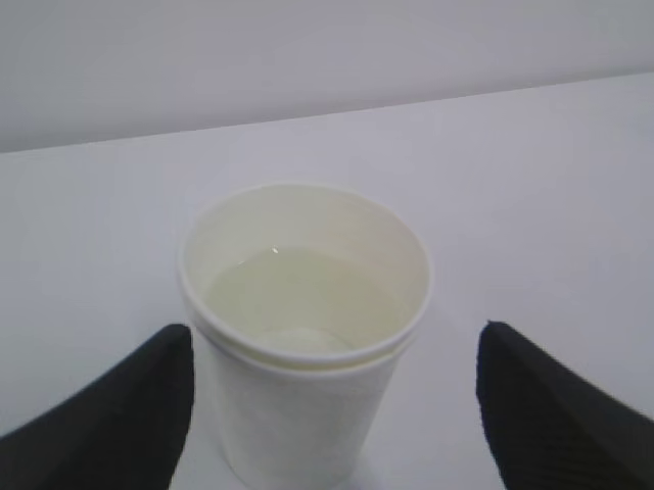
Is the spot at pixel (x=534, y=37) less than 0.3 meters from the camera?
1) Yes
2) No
2)
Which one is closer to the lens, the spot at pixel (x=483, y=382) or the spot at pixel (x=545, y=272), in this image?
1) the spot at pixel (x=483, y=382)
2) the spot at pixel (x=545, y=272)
1)
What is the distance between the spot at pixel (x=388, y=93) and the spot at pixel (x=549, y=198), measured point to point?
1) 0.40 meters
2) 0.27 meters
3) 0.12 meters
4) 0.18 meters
4)
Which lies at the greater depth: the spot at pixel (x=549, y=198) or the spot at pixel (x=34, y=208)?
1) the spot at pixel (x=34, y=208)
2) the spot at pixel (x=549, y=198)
2)
